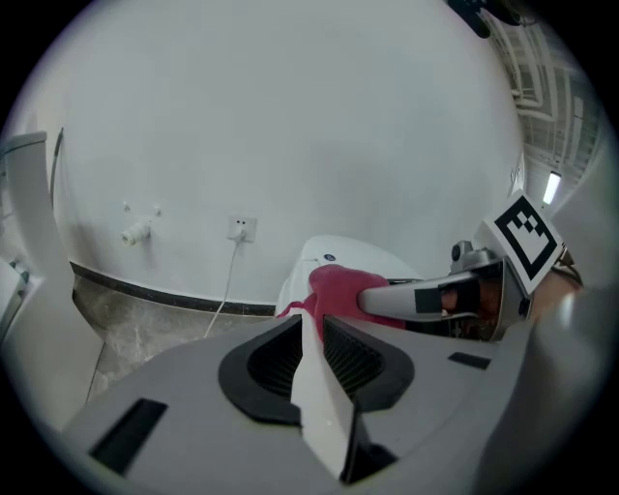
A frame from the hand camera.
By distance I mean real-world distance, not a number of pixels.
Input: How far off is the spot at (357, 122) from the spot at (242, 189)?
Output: approximately 395 millimeters
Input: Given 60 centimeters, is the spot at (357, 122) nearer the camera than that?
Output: yes
